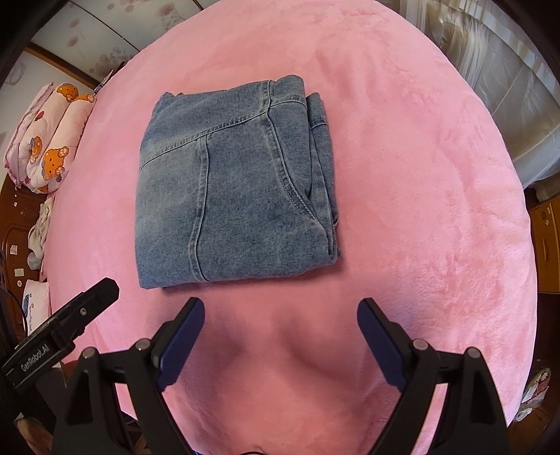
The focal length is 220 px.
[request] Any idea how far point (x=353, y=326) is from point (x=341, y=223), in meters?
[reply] I'd say 0.102 m.
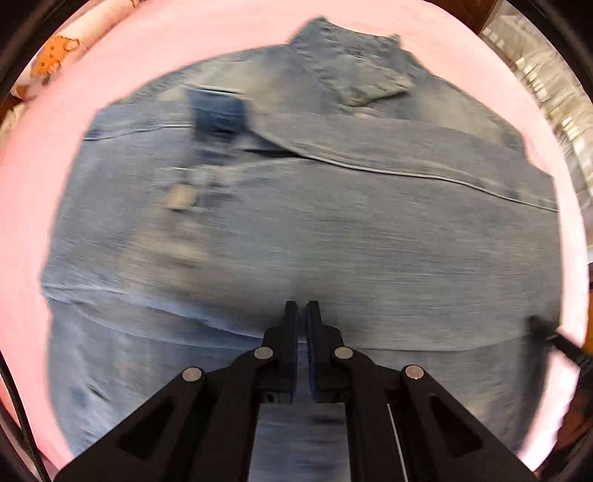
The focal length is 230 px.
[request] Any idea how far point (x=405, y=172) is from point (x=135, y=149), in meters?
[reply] I'd say 0.194 m.
